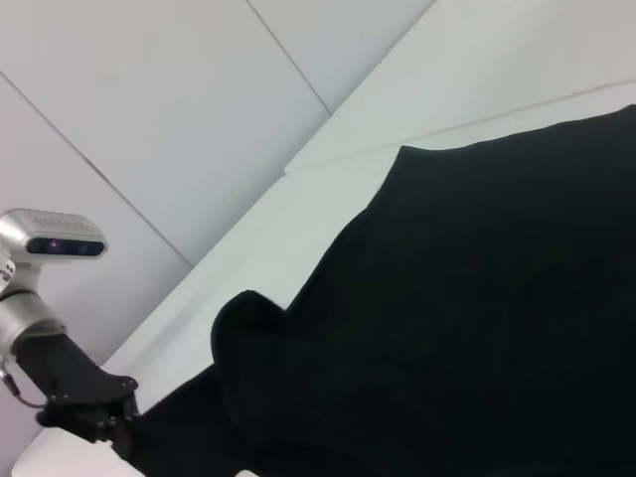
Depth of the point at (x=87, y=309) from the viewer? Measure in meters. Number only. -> 0.918
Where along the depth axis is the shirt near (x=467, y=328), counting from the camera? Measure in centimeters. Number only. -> 40.8
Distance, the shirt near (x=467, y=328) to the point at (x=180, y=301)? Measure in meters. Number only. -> 0.549
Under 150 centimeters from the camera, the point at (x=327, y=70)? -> yes
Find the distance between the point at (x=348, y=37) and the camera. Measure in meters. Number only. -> 1.155
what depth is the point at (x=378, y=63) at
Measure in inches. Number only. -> 47.1
